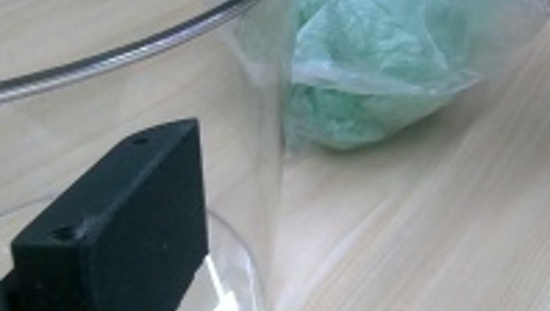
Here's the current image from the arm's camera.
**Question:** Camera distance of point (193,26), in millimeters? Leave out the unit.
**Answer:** 101

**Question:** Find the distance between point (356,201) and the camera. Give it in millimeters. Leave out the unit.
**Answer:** 290

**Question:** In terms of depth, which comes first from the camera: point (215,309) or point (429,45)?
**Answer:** point (215,309)

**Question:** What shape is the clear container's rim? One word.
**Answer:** Round

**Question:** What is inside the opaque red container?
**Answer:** There's no opaque red container; the container in view is clear and see-through.

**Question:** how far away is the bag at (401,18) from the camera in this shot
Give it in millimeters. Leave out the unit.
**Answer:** 269

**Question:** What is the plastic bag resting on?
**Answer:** The plastic bag is on a light wood-grain surface.

